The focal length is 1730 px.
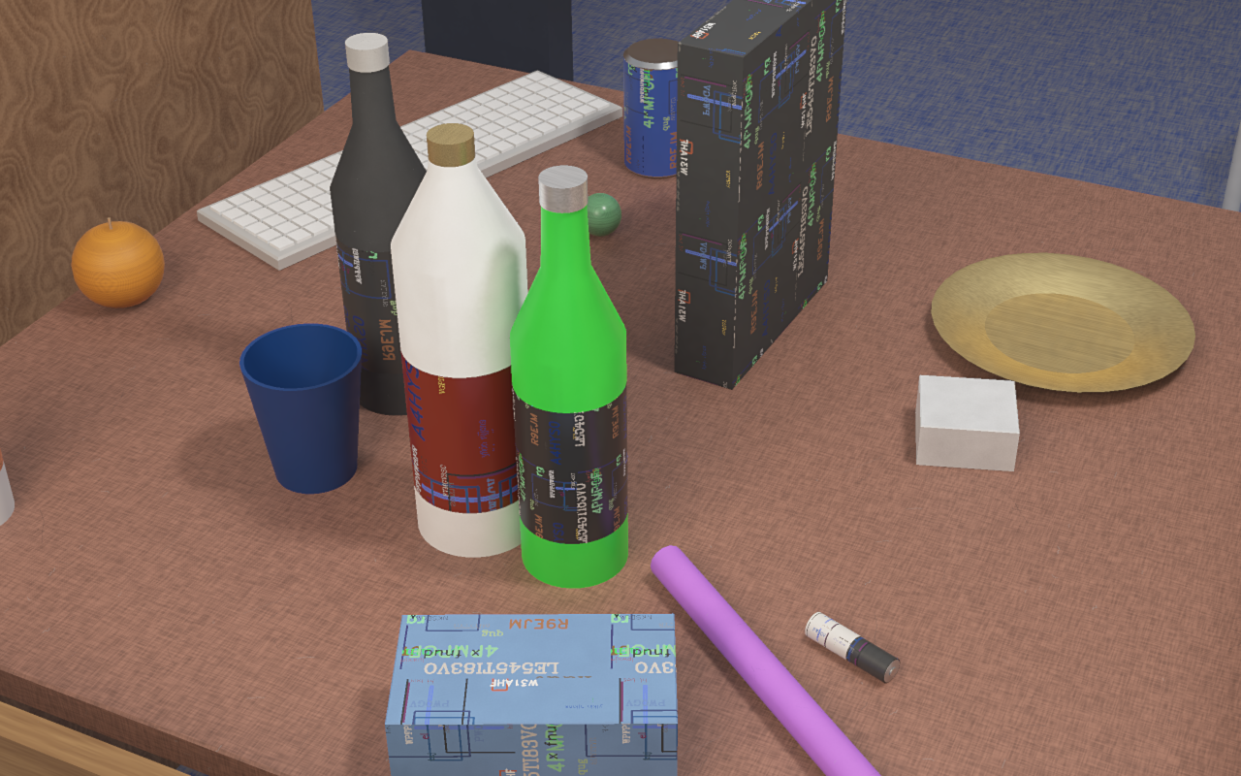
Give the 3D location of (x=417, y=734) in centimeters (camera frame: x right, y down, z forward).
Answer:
(-11.9, 20.3, 101.4)

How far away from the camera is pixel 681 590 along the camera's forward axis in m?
1.168

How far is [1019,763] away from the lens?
1064 millimetres

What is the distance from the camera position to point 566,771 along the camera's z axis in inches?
40.60

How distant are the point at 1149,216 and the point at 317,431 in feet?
2.718

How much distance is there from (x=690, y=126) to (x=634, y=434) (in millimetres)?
242

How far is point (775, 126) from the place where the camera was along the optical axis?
131.9 cm

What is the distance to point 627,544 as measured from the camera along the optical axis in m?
1.222

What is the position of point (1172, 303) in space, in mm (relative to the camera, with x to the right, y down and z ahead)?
(468, -72, 1465)

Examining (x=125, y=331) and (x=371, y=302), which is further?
(x=125, y=331)

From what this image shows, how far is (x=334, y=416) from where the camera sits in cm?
124.9

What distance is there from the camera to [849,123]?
139.80 inches

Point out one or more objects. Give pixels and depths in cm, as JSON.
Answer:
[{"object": "ball", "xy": [603, 214], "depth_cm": 157.4}, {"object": "can", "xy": [651, 108], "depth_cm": 164.5}]

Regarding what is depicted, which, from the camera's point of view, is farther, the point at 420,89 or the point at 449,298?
the point at 420,89

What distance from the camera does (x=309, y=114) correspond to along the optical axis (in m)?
2.043

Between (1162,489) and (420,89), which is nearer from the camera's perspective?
(1162,489)

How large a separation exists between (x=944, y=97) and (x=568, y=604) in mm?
2675

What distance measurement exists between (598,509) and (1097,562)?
1.172ft
